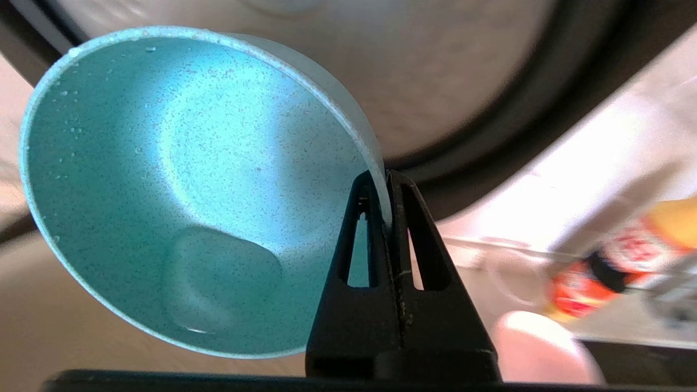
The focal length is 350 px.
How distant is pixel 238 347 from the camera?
13.7 centimetres

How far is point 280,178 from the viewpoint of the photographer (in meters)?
0.16

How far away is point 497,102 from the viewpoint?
17.3cm

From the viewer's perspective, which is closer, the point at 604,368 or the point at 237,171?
the point at 237,171

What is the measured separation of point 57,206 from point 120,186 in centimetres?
2.5

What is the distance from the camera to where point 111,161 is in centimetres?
13.1

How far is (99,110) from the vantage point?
0.381 ft

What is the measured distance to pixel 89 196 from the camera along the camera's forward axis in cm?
12.6

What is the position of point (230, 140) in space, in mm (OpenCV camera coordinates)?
(-52, -24, 152)

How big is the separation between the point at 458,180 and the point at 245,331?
13.3 centimetres

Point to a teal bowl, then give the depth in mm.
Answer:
(180, 180), 155 mm

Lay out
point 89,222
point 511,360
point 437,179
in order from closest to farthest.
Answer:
1. point 89,222
2. point 437,179
3. point 511,360

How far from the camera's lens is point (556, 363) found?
414 mm

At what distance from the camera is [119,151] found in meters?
0.13

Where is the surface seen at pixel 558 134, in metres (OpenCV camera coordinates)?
(0.098, -0.029, 0.162)

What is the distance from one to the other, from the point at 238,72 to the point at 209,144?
0.04 meters

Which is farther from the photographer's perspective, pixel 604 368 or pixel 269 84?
pixel 604 368

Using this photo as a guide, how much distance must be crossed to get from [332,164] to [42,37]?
0.15 meters
